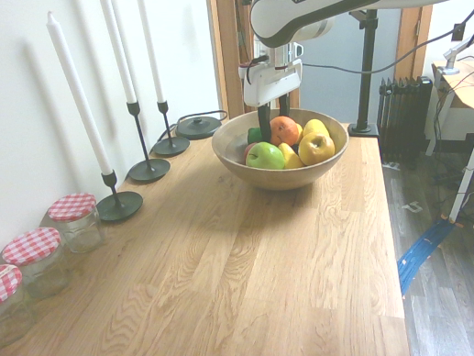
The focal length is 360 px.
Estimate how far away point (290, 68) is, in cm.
82.9
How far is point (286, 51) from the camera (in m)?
0.749
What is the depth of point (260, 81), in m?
0.733
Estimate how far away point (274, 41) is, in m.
0.624
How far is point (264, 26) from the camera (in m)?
0.612
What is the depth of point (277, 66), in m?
0.768
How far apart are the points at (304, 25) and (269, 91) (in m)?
0.204
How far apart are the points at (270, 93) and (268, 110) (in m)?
0.041
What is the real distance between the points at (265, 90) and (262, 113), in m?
0.060
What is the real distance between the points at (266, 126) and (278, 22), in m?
0.263
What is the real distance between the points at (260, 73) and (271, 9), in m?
0.153
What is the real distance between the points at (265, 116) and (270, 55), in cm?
13.2
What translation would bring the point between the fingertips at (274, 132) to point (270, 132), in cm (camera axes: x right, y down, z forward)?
-1.3, 0.3, -4.3
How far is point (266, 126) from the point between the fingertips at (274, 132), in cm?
5.9
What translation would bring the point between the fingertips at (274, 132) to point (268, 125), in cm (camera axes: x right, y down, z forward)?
-1.7, -1.3, -5.6
